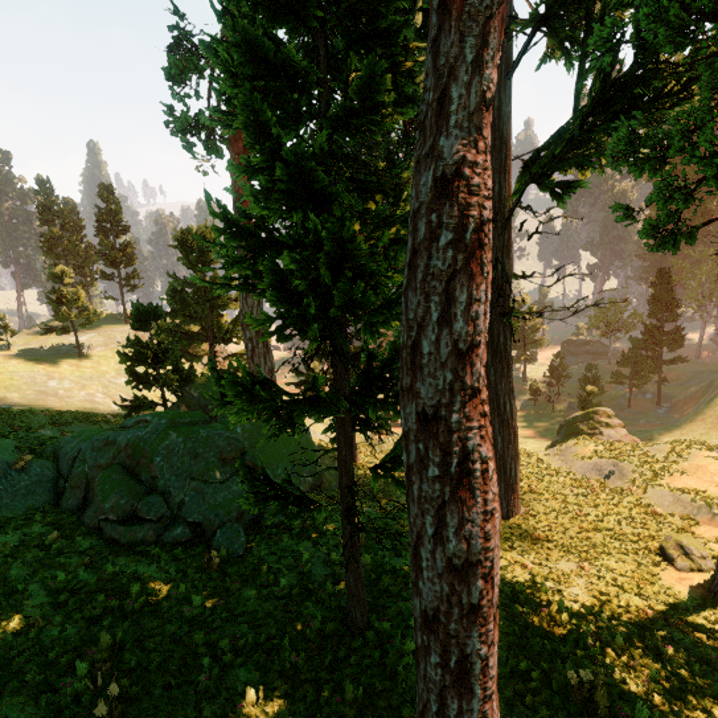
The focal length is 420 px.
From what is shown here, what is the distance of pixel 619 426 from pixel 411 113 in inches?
1371

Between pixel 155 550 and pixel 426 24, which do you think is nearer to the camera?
pixel 155 550

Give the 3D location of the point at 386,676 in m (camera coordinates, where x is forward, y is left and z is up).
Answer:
(7.88, -0.55, -6.09)

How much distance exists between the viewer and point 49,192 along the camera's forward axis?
176ft

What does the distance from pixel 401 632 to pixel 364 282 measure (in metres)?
7.85

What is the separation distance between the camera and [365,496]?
25496 mm

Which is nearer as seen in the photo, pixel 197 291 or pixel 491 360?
pixel 491 360

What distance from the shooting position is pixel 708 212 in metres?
53.0

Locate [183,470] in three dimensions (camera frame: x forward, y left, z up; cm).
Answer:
(1441, 588, -377)

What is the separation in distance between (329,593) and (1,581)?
7719mm

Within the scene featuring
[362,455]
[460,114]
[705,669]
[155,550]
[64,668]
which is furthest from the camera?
[362,455]

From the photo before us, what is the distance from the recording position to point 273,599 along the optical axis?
34.9 ft

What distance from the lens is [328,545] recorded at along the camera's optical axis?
1512 centimetres

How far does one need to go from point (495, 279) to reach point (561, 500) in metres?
12.6

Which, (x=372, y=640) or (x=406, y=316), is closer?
(x=406, y=316)

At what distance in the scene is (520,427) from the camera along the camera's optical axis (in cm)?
4797

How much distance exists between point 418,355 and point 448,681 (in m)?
3.45

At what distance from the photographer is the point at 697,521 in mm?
17515

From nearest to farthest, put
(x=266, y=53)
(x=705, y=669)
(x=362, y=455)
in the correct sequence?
(x=266, y=53) < (x=705, y=669) < (x=362, y=455)

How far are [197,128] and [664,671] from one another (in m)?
34.0

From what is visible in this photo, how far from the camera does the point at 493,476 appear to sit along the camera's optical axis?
4124mm

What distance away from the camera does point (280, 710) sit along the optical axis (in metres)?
7.15

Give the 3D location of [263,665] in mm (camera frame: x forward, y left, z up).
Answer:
(8236, 1859, -6064)
